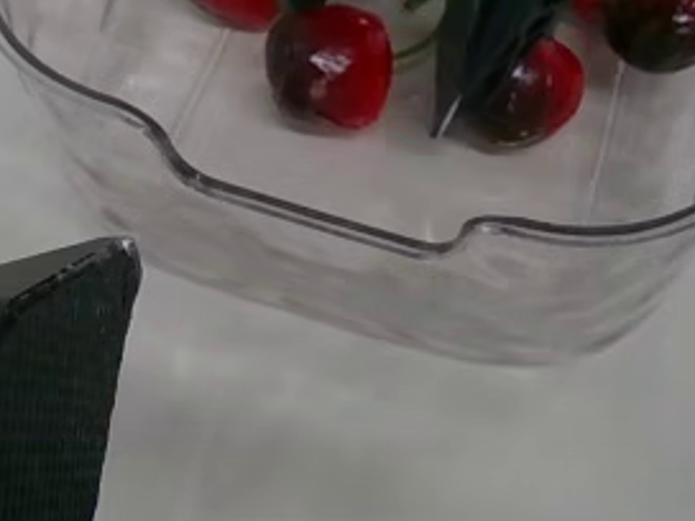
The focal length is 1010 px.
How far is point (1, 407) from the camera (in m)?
0.069
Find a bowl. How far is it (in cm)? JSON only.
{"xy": [83, 31], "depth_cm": 25.5}
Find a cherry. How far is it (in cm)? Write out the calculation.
Location: (325, 54)
Edges: (267, 66), (392, 66)
Size in pixels = 392 − 267 = 125 px
Actual size ≈ 2.9 cm
Distance = focal length × actual size / size in pixels = 1010 × 2.9 / 125 = 23.4 cm
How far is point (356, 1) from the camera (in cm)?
27.0
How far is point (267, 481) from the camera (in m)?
0.205
